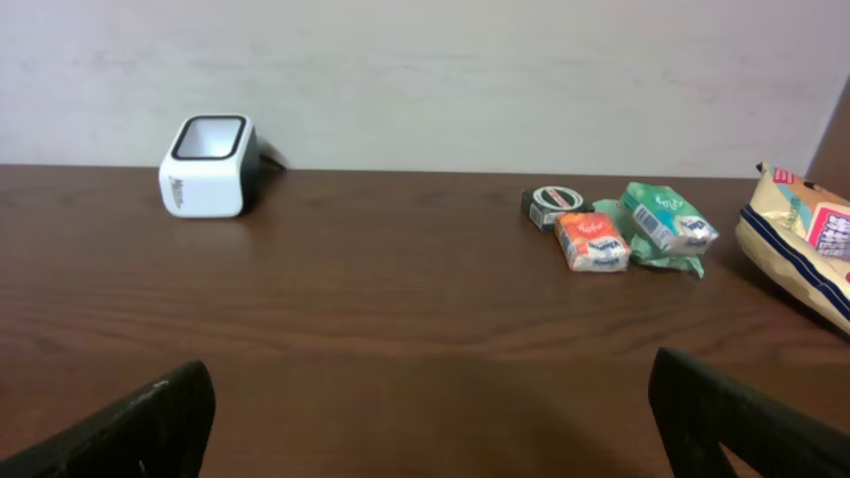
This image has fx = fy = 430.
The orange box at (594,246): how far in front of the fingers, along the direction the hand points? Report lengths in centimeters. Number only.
29.9
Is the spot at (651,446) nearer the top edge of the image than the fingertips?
no
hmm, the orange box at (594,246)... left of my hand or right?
right
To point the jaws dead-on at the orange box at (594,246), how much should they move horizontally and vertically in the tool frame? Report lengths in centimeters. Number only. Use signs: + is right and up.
16.3, -10.7
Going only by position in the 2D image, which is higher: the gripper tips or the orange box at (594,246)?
the orange box at (594,246)
